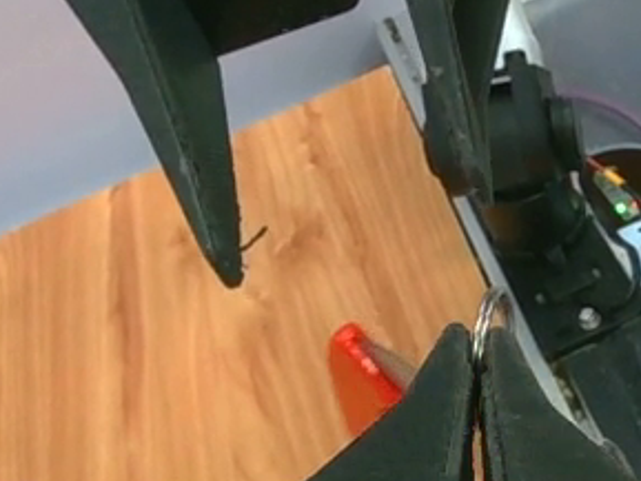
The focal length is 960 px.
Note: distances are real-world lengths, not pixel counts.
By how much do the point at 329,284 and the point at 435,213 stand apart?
9.1 centimetres

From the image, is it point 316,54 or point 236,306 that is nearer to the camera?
point 236,306

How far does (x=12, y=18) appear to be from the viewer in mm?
806

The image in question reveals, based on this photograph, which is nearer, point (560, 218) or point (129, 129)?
point (560, 218)

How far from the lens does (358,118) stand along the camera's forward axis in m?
0.794

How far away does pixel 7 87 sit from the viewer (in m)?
0.847

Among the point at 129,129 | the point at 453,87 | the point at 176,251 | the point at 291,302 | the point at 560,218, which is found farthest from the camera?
the point at 129,129

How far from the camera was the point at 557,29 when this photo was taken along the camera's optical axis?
0.772 meters

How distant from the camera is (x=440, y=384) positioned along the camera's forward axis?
0.115 m

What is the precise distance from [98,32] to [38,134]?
2.376 ft

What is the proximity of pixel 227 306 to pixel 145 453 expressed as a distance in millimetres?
118

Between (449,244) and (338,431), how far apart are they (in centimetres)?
15.3

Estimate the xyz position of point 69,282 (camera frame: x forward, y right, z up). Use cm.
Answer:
(79.5, -19.2, -3.3)

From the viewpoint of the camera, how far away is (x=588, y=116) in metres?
0.694

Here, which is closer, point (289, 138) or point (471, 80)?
point (471, 80)

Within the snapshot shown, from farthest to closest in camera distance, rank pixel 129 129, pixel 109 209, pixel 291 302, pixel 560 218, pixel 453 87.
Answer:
pixel 129 129 > pixel 109 209 > pixel 291 302 > pixel 560 218 > pixel 453 87

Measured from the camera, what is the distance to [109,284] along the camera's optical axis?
0.774 m

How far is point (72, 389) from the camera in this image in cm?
71.6

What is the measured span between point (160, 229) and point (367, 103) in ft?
0.641

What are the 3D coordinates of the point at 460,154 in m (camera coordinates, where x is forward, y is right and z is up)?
(0.177, 0.026, 0.016)

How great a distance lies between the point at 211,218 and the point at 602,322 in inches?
16.90

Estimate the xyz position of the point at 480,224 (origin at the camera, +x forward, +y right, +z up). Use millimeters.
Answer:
(660, 112, 11)

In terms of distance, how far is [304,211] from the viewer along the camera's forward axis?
0.743 meters
